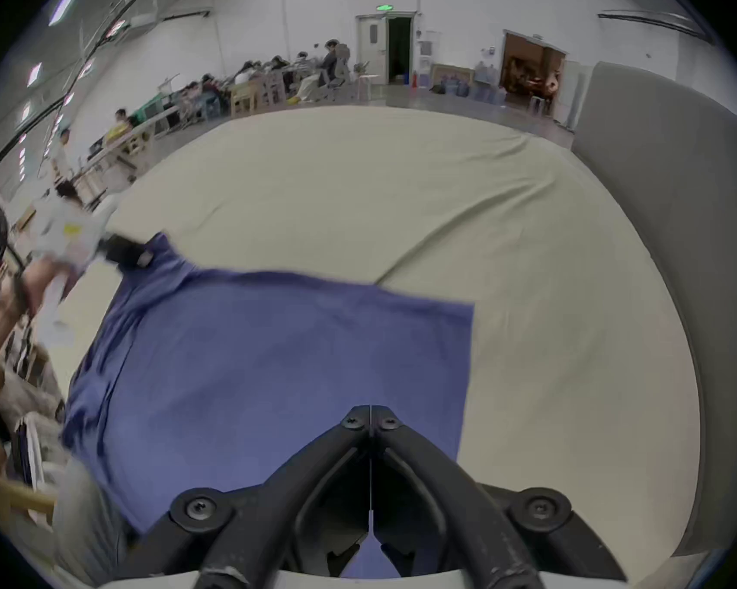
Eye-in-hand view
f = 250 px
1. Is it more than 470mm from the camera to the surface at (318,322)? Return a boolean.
False
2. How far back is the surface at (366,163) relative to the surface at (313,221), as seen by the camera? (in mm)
142
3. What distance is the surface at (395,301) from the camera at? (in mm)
287
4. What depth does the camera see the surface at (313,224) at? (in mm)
391
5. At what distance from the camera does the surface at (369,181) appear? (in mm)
476
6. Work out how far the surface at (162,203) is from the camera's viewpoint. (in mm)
530
